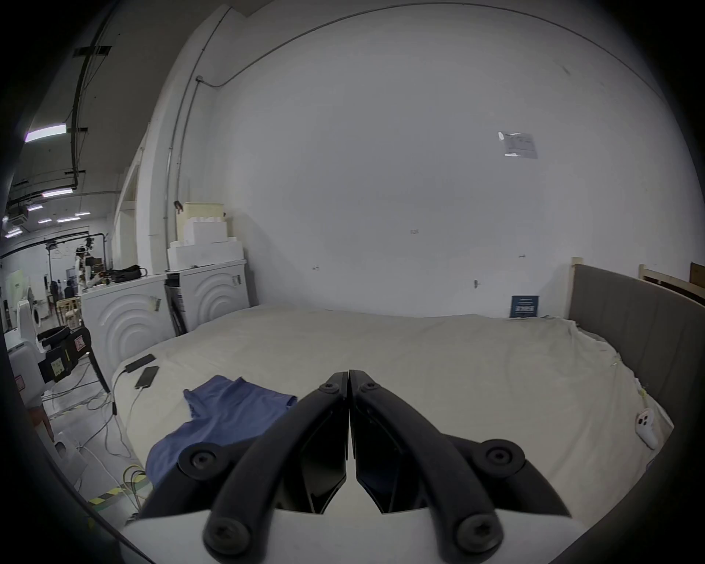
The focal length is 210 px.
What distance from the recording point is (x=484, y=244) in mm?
951

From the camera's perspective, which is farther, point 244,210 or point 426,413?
point 244,210

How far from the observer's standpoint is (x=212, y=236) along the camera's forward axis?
123.3 cm

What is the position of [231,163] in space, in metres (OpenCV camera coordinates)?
(-1.145, -1.129, 1.548)

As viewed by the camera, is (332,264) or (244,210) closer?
(332,264)

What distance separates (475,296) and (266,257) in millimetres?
1474

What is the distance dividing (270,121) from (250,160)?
381 millimetres

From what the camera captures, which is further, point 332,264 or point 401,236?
point 332,264

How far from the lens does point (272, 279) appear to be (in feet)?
5.082

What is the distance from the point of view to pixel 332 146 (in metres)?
1.162

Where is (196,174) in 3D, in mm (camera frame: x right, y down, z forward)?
(-1710, -1175, 1654)

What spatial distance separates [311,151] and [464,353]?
1453 millimetres

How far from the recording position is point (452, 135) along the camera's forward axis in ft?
2.903

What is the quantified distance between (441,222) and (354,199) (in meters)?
0.519

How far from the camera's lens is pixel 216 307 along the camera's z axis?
1.228 meters

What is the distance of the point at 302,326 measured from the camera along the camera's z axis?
39.68 inches

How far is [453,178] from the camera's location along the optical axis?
37.20 inches

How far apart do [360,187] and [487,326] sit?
1.017 m

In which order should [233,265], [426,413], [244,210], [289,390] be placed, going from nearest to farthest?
[426,413], [289,390], [233,265], [244,210]

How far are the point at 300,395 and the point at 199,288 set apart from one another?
3.499ft

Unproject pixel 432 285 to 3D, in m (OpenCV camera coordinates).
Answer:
(0.439, 0.014, 1.095)

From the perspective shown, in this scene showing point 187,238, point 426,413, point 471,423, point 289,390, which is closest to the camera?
point 471,423

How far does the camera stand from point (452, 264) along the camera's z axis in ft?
3.404
